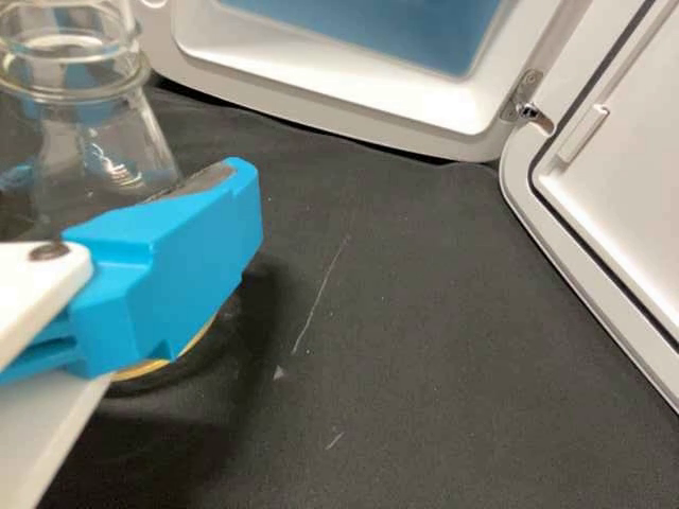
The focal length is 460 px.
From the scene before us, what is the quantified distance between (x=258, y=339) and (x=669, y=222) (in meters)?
0.204

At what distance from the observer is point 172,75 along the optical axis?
0.972 feet

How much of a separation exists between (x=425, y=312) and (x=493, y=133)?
150 mm

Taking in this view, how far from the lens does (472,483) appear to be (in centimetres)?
18.1

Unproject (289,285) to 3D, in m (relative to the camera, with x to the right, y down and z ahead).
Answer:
(-0.022, 0.015, 0.223)

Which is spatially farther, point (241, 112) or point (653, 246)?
point (241, 112)

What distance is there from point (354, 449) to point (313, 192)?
0.487ft

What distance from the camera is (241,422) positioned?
0.175 meters

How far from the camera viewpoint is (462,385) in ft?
0.689

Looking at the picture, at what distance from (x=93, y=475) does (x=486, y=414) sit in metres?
0.153

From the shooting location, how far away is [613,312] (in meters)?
0.252

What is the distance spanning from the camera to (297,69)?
31.1 cm

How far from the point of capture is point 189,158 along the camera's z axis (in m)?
0.266

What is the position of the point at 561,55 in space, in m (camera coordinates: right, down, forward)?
(0.129, -0.114, 0.266)

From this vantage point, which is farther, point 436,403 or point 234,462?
point 436,403

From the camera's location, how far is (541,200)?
28.9 cm

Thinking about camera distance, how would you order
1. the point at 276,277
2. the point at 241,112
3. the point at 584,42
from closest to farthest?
the point at 276,277 → the point at 584,42 → the point at 241,112

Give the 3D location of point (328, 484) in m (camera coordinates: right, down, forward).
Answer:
(-0.002, 0.083, 0.168)

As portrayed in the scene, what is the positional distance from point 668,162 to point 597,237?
0.163 feet

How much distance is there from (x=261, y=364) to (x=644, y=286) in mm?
196

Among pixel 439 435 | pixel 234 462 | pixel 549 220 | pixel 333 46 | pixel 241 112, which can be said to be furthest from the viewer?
pixel 333 46

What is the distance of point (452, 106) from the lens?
1.097 ft

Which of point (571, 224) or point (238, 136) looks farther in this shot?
point (238, 136)
